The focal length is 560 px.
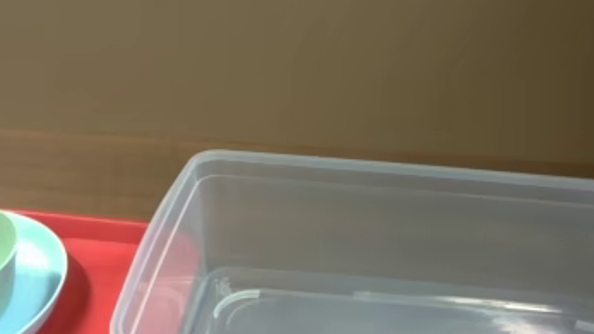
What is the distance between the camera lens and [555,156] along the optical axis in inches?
23.96

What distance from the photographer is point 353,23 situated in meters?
0.552

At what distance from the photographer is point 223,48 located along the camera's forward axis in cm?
56.8

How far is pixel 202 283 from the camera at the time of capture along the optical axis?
1.241 ft

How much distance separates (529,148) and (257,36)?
31.1cm

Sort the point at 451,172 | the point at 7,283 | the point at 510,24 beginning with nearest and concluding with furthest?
the point at 7,283, the point at 451,172, the point at 510,24

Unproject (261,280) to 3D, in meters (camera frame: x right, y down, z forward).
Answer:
(-0.026, 0.080, 0.395)

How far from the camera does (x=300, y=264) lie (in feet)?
1.283

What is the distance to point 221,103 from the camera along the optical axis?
59.4cm

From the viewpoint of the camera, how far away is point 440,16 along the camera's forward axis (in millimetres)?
547

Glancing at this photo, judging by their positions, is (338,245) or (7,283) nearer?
(7,283)

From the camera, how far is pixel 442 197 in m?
0.363

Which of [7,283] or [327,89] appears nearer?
[7,283]

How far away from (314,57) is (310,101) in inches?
1.89

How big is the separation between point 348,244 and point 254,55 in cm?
26.3

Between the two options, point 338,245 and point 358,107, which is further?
point 358,107

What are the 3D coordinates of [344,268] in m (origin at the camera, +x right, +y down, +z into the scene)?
(0.033, 0.070, 0.391)

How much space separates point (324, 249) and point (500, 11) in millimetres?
313

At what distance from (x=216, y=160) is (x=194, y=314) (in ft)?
0.335

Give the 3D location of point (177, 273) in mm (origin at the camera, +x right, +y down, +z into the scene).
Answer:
(-66, 58, 299)

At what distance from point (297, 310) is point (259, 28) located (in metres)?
0.299

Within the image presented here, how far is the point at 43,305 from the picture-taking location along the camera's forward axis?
0.335 metres

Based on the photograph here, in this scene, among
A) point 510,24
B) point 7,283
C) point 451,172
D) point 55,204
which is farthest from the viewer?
point 510,24
